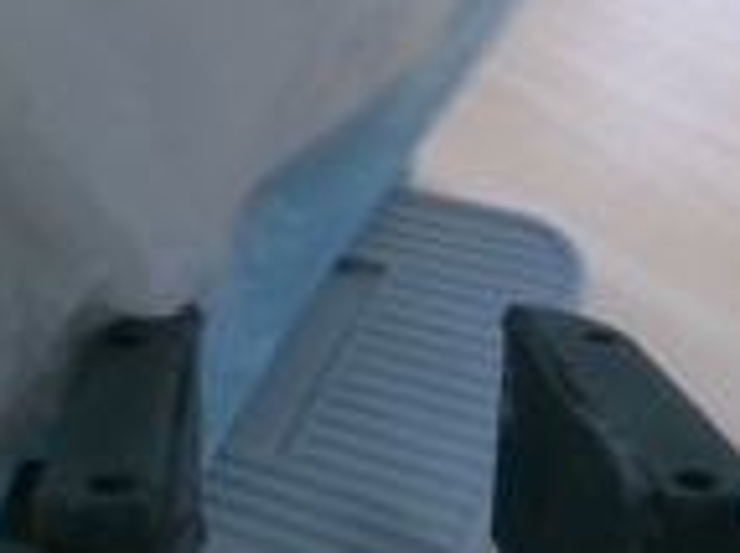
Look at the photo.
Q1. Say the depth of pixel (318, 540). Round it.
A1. 15cm

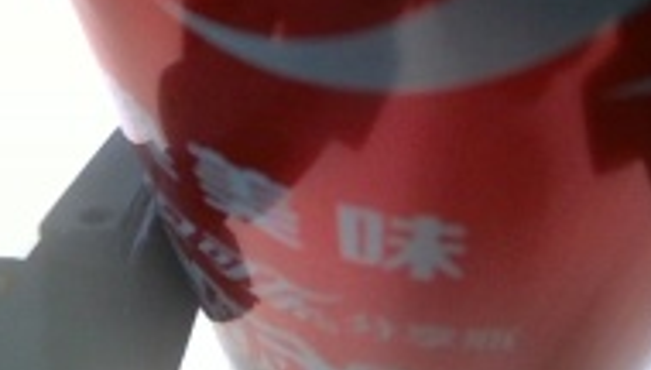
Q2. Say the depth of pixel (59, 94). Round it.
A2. 19cm

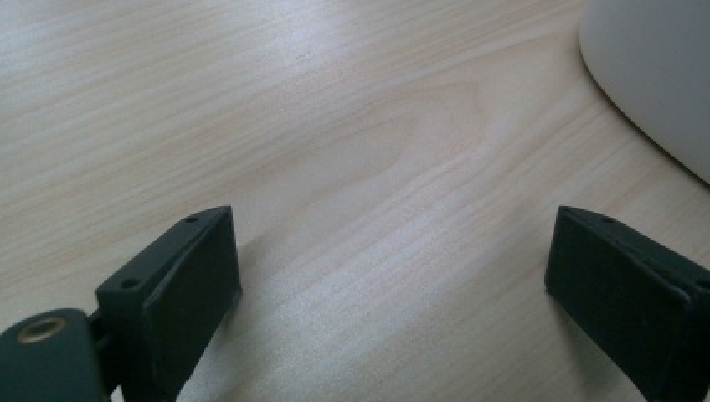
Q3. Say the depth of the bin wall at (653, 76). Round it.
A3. 12cm

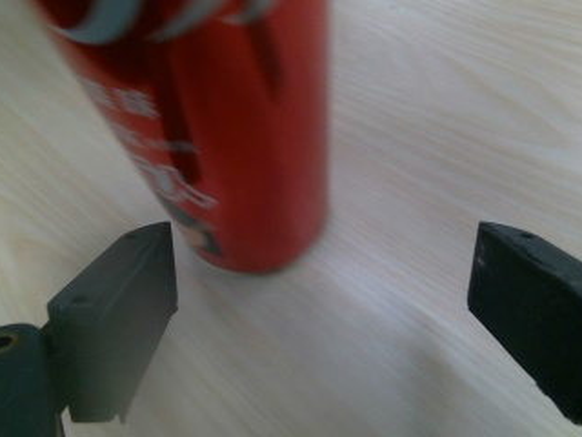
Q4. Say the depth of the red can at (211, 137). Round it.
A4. 9cm

